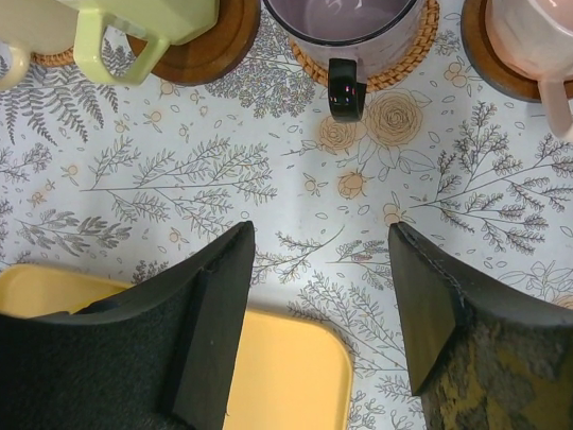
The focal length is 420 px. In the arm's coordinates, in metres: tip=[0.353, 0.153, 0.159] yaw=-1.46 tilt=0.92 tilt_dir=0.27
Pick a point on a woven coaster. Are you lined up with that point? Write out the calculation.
Woven coaster: at (388, 79)
Going straight down, the gripper lands at: (365, 211)
Gap right in the image: about 0.017 m
Gap up in the image: about 0.094 m
Image right, in the arm's axes = (cos(yaw), sin(yaw)) = (cos(-1.46), sin(-1.46)) = (0.111, -0.994)
Image up, in the arm's axes = (-sin(yaw), cos(yaw)) = (0.994, 0.111)
Move = gap right * image right + gap up * image up = 0.017 * (0.111, -0.994) + 0.094 * (0.994, 0.111) = (0.095, -0.006) m
New position = tip + move = (0.353, 0.153) + (0.095, -0.006) = (0.448, 0.147) m
Length of the move = sqrt(0.095^2 + (-0.006)^2) = 0.095 m
Lined up (within 0.02 m)? 0.095 >= 0.02, so no
